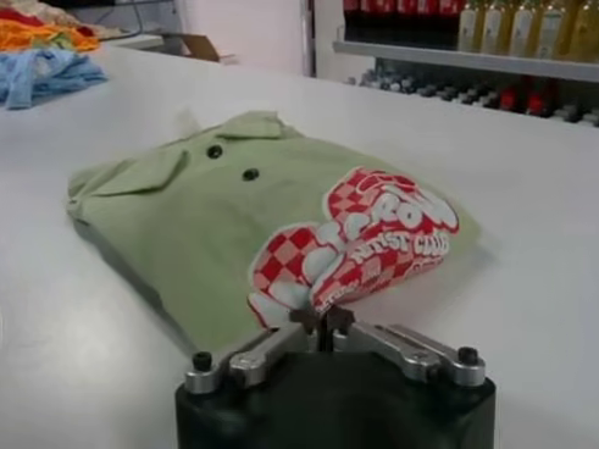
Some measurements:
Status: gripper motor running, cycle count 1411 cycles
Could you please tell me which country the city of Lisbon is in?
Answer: Portugal
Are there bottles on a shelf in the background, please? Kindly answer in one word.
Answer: Yes
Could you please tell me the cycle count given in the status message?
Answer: 1411 cycles
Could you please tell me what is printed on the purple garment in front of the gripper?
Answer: The garment in front of the gripper is actually light green, and its red and white print includes the words "Artist Club".
Need the farther of the spot at (581, 166) and the blue cloth at (34, 72) from the camera.
Answer: Farther: the blue cloth at (34, 72)
camera to the spot at (426, 161) distance pls
(in centimetres) A rough figure will do.
Answer: The depth is 40 centimetres.
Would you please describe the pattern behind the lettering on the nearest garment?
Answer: It is a red and pink checkered pattern with white edging.
